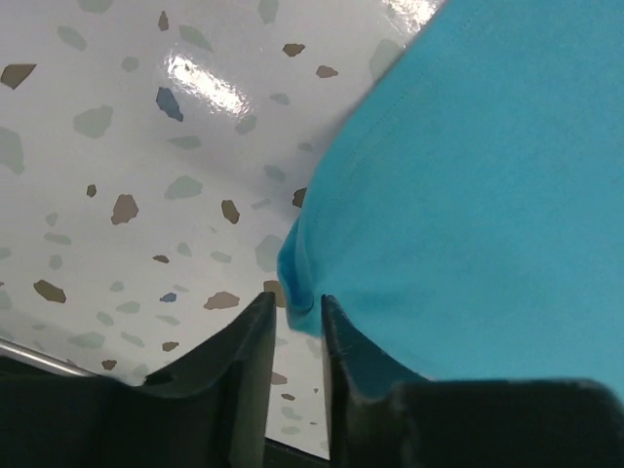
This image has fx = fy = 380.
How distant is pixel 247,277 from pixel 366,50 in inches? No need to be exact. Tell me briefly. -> Approximately 5 in.
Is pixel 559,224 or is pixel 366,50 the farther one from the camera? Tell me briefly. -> Pixel 559,224, it's more distant.
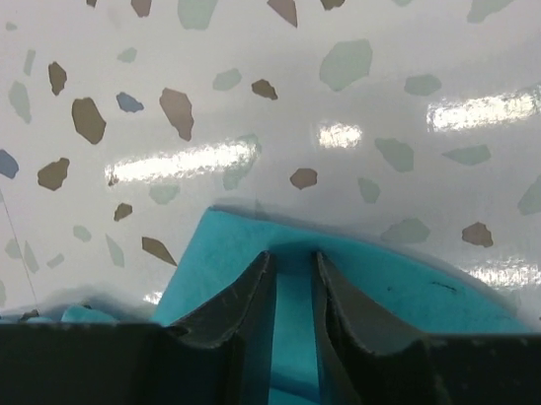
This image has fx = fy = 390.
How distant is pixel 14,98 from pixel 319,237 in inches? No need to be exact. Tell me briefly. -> Approximately 6 in.
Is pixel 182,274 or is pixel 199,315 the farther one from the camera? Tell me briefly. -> Pixel 182,274, it's more distant.
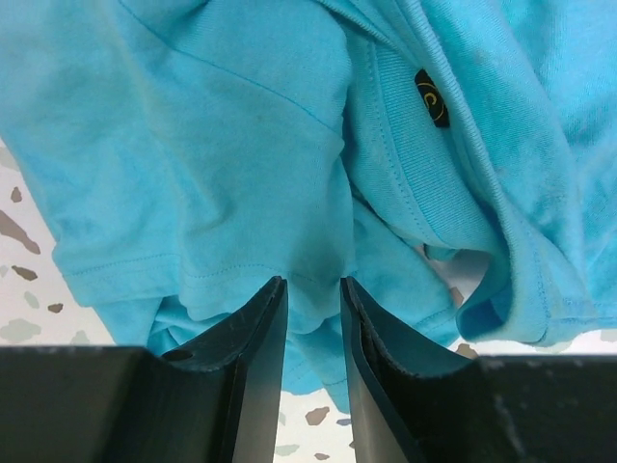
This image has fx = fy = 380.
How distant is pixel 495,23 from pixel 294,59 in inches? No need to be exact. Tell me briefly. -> Approximately 2 in.
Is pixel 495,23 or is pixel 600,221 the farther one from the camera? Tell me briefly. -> Pixel 600,221, it's more distant.
